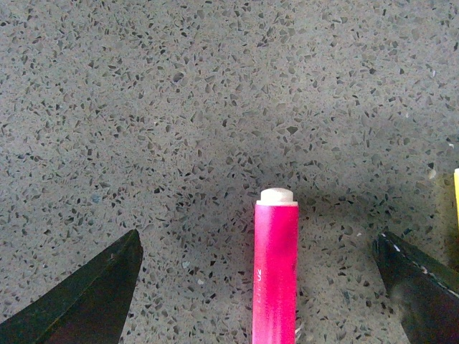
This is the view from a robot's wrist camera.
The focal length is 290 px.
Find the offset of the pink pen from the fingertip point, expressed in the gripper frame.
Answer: right by 0.8 centimetres, down by 1.0 centimetres, back by 1.2 centimetres
